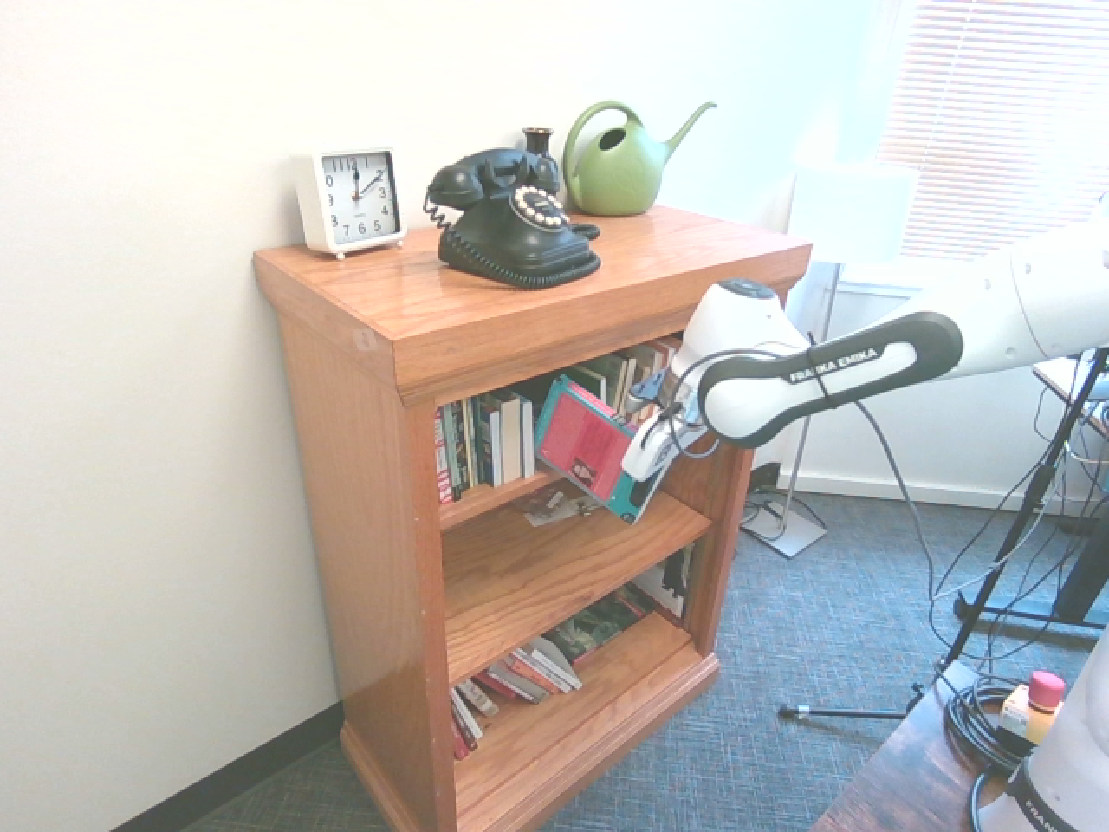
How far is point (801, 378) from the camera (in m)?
0.680
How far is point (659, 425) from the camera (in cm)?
84.2
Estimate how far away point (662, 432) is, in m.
0.846
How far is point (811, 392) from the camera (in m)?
0.680
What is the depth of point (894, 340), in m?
0.630
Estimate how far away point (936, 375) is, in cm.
62.9
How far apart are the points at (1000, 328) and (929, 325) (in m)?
0.057
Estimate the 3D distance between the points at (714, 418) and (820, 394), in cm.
11.0
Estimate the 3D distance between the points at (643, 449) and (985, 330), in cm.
37.9
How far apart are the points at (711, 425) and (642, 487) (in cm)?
25.2
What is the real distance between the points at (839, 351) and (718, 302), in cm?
17.6
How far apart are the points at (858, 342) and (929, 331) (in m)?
0.058
